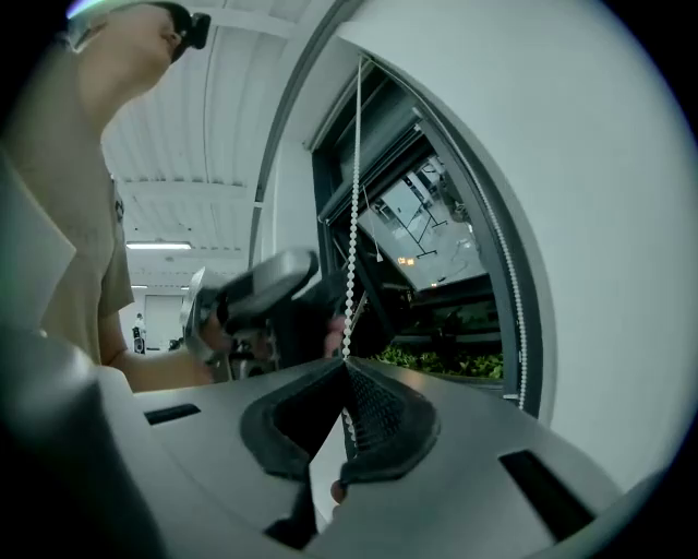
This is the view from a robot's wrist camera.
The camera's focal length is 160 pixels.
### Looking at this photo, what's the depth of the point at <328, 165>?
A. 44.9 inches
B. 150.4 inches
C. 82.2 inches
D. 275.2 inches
A

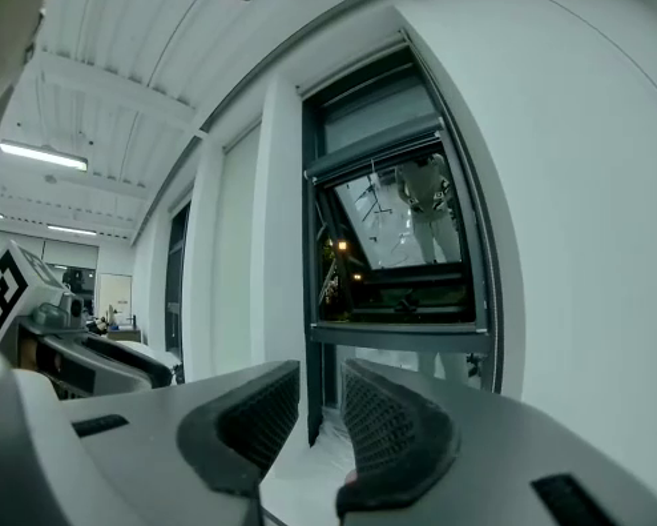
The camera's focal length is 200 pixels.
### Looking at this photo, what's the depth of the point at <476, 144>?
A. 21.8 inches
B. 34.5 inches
A

